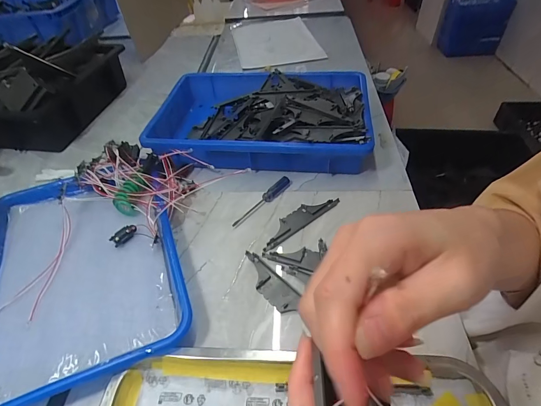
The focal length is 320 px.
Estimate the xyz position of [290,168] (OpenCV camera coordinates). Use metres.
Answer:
(0.032, -0.056, 0.519)

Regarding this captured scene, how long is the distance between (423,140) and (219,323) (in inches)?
45.03

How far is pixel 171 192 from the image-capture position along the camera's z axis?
46.5 cm

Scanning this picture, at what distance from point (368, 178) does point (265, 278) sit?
0.798 feet

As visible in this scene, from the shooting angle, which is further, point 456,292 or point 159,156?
point 159,156

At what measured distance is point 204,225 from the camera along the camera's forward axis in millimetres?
456

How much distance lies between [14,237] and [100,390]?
274 mm

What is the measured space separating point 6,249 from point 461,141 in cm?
140.1

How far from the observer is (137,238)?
1.388 ft

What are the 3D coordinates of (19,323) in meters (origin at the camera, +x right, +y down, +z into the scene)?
(-0.284, 0.136, 0.355)

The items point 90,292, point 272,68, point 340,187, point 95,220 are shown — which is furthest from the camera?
point 272,68

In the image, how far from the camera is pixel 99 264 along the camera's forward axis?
40.5 centimetres

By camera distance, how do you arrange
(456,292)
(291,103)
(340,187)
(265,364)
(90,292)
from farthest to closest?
1. (291,103)
2. (340,187)
3. (90,292)
4. (265,364)
5. (456,292)

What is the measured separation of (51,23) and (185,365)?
97.7 centimetres

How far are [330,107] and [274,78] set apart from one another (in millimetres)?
142

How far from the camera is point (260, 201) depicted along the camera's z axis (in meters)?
0.480

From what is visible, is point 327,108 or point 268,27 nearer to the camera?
point 327,108

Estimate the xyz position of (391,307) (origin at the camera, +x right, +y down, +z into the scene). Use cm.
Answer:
(4.8, 4.2, 13.1)

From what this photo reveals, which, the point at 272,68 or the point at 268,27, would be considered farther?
the point at 268,27

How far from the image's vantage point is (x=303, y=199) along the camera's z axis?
0.486 metres

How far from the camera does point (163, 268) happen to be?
0.395 m

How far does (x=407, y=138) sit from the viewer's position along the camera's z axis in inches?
48.43

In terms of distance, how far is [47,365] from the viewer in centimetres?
32.6
